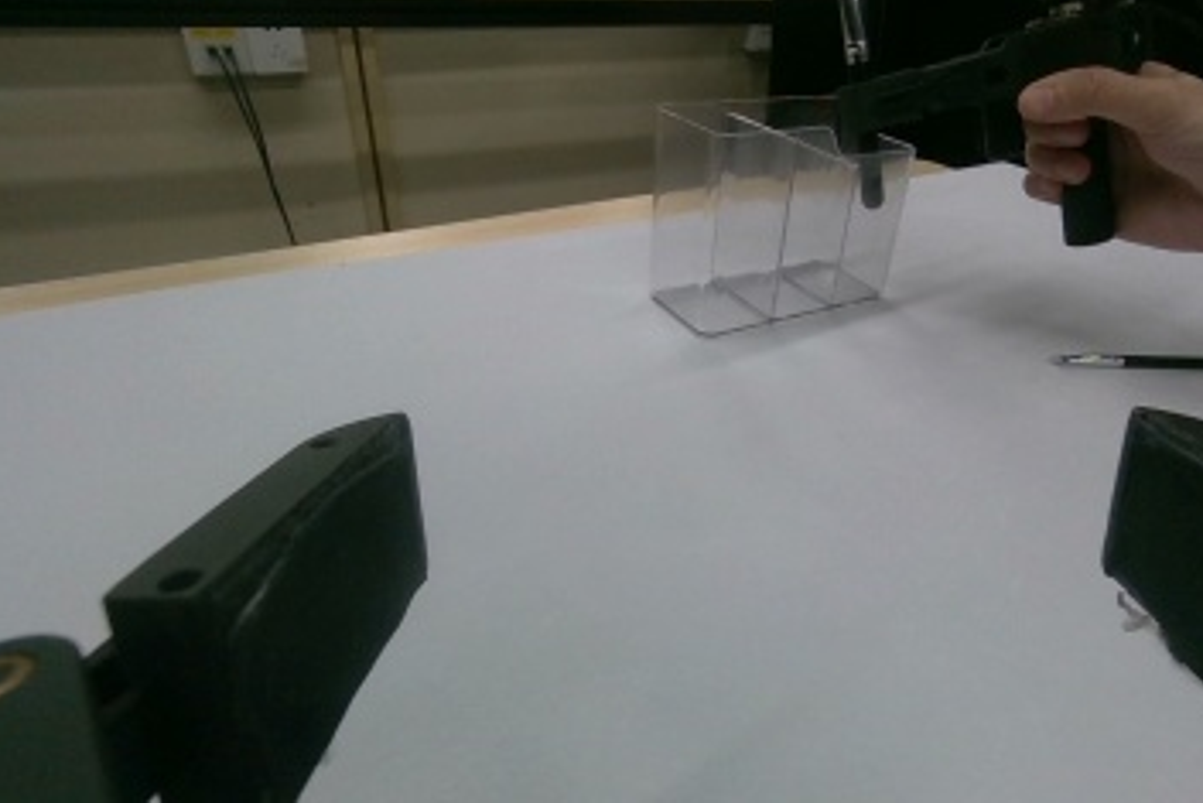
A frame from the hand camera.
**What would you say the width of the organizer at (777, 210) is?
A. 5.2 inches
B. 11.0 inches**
A

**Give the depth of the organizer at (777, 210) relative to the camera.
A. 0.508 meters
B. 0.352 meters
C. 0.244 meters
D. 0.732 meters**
B

